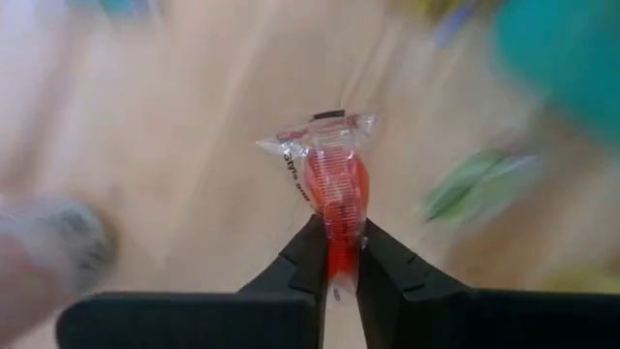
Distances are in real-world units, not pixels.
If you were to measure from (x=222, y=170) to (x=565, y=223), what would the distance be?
0.566ft

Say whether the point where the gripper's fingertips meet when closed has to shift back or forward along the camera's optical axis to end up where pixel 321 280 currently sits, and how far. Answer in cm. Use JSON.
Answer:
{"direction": "back", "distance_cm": 3.7}

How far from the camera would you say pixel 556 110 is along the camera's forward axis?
0.471 feet

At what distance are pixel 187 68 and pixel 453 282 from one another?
0.499 ft

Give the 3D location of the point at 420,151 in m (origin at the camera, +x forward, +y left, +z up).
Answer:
(0.153, -0.053, 0.012)

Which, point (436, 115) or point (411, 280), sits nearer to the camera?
point (411, 280)

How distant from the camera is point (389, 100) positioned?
151 millimetres

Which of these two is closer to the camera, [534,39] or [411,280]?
[411,280]

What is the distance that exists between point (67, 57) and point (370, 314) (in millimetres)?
192

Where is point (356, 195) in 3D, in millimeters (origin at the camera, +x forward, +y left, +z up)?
(90, -13, -5)

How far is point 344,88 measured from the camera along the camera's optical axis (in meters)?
0.152

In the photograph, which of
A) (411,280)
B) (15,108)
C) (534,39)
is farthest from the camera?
(15,108)

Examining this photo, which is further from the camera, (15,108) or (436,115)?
(15,108)

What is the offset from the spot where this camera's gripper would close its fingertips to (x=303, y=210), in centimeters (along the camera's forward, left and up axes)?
(5.3, 1.4, 0.2)

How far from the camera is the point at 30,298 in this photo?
5.53 inches

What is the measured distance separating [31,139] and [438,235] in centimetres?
22.5

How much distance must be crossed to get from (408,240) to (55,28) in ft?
0.697

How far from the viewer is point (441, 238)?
0.517 feet

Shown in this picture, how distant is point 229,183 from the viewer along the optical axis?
0.164 metres

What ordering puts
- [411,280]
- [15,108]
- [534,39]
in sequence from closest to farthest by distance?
[411,280], [534,39], [15,108]

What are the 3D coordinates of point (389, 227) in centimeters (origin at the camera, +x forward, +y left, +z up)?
(15.9, -4.0, -2.5)

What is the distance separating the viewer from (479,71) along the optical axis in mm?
145

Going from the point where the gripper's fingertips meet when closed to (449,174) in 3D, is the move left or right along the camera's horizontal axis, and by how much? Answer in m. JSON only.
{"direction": "right", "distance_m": 0.057}

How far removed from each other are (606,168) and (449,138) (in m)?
0.074

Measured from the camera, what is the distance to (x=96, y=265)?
177 millimetres

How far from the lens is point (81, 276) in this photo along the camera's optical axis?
0.557ft

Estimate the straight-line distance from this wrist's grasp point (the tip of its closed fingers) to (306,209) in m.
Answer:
0.054
